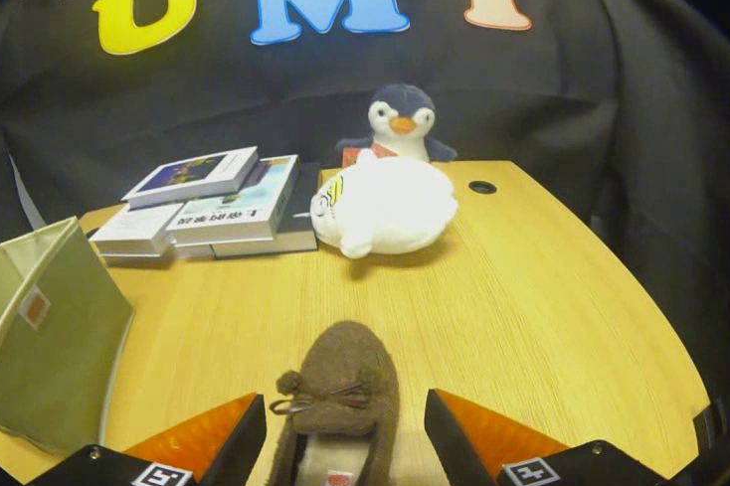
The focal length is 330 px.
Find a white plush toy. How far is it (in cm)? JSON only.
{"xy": [382, 208], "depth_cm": 38.3}
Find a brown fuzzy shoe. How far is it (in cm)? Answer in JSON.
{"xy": [329, 474], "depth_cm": 21.0}
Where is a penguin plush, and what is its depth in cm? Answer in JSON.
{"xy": [400, 113], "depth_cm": 41.1}
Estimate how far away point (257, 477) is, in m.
0.211
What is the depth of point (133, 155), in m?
0.671
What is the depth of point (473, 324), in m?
0.326
